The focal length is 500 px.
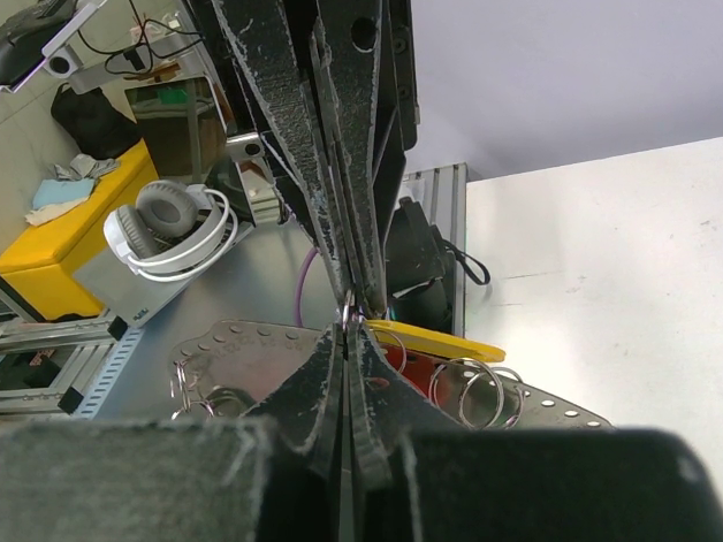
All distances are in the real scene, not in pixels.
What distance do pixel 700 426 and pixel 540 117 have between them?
470 mm

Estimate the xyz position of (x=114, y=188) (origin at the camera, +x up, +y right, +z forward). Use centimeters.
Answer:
(40.0, -119.1, 236.4)

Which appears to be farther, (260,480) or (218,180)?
(218,180)

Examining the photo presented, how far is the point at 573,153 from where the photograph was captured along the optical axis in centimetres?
73.5

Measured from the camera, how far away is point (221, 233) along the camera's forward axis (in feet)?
2.499

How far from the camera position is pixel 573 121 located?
0.703m

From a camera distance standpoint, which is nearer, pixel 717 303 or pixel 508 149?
pixel 717 303

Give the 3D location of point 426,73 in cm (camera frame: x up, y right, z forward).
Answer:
(27.6, 9.0, 69.2)

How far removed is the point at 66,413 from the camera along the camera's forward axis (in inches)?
24.91

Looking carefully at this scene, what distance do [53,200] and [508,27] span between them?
98.25 inches

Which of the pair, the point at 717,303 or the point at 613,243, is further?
the point at 613,243

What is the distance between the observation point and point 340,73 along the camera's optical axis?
142 mm

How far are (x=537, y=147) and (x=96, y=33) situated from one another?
2.159 feet

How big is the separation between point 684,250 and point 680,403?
0.185 m

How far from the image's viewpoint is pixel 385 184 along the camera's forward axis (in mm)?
178

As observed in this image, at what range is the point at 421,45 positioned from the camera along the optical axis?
2.188 ft

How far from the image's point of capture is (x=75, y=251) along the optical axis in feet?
7.082

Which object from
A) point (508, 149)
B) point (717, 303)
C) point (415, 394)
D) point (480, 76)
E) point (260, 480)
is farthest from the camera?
point (508, 149)

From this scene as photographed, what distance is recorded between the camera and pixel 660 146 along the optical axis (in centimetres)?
70.5

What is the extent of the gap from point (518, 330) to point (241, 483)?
505 mm

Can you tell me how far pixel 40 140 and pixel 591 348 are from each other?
9.342 feet

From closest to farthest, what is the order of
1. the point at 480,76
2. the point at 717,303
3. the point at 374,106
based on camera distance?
the point at 374,106, the point at 717,303, the point at 480,76

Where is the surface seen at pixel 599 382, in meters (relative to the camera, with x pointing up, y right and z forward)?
(-0.097, 0.207, 0.435)
